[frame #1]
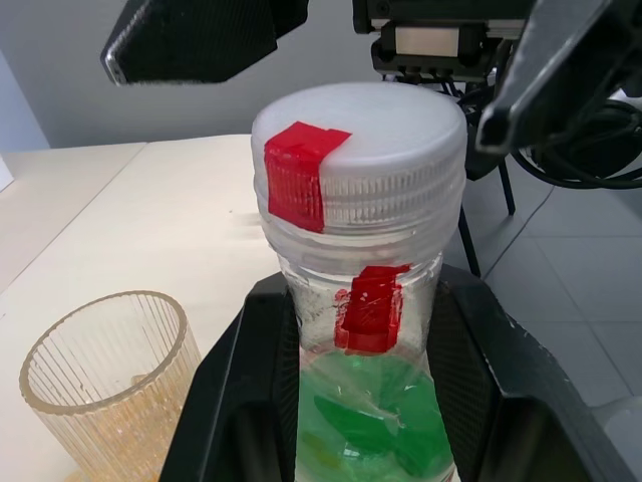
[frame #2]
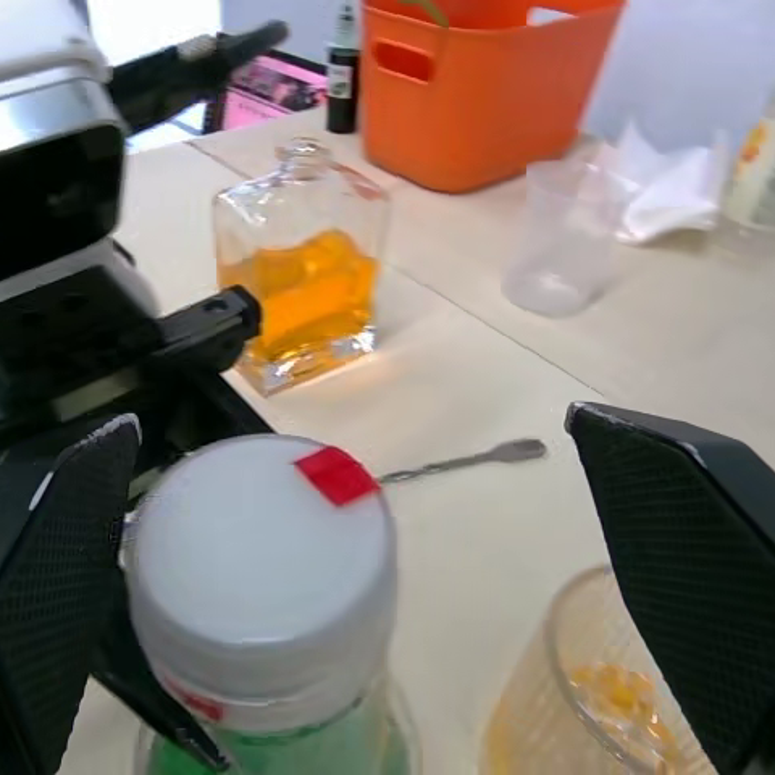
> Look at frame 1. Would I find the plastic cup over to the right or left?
left
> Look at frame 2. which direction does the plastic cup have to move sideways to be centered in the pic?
left
